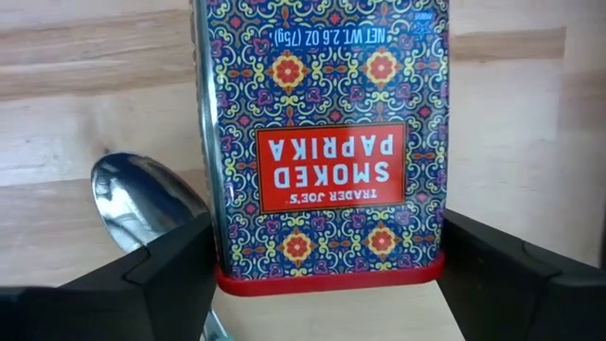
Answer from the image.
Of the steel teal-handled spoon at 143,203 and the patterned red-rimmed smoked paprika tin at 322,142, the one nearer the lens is the patterned red-rimmed smoked paprika tin.
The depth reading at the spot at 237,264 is 80 millimetres.
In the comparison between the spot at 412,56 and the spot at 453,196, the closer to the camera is the spot at 412,56.
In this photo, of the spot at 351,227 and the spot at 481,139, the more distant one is the spot at 481,139.
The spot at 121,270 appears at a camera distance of 62 millimetres.
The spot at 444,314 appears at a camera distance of 140 millimetres.
